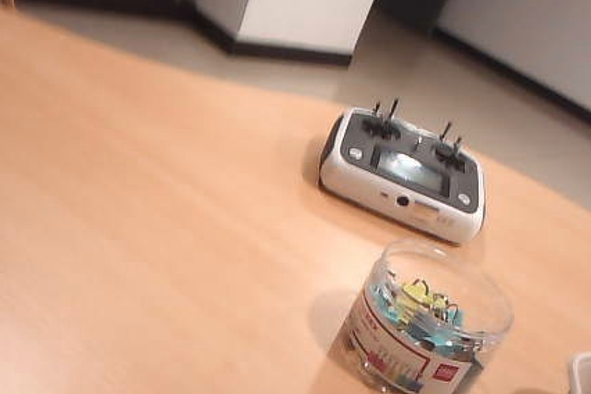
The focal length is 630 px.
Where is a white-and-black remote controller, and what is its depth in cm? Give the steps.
Pixel: (384, 164)
Edges: (330, 132), (484, 196)
Size in the image = sqrt((484 - 330)**2 + (196 - 132)**2) = 167 px
Physical size ~ 17.2 cm
Distance from the camera = focal length * physical size / size in the image = 630 * 17.2 / 167 = 64.9 cm
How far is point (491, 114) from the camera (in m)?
4.374
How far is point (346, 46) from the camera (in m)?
4.017
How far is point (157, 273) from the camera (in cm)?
43.2
